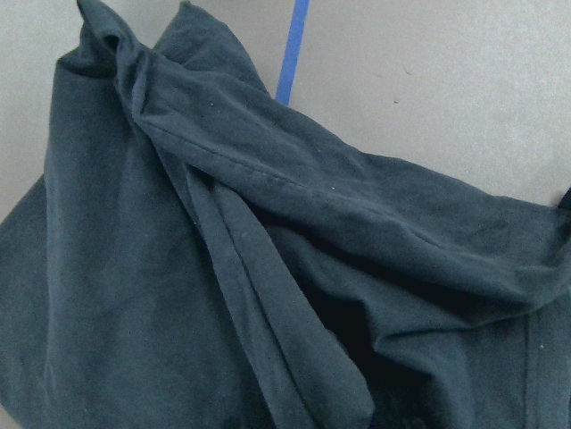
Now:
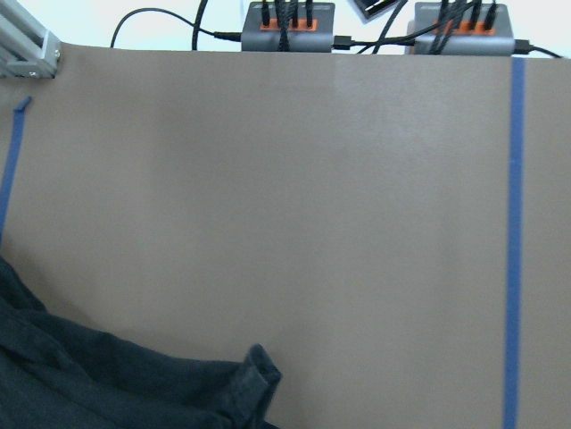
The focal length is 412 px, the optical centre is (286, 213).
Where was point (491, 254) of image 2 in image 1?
out of view
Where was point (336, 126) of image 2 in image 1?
out of view
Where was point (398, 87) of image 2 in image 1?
out of view
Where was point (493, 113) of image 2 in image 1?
out of view
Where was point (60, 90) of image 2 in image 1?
out of view
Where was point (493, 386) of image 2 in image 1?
out of view
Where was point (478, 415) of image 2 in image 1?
out of view
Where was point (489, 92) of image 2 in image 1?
out of view
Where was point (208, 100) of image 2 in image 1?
out of view
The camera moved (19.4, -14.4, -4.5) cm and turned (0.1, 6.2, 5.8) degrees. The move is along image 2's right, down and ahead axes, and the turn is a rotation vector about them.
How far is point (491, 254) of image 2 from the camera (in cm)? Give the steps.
Same point in image 1: out of view, so can't triangulate
Depth: about 29.6 cm
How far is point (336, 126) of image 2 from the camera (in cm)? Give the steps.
Same point in image 1: out of view, so can't triangulate
Depth: about 32.3 cm
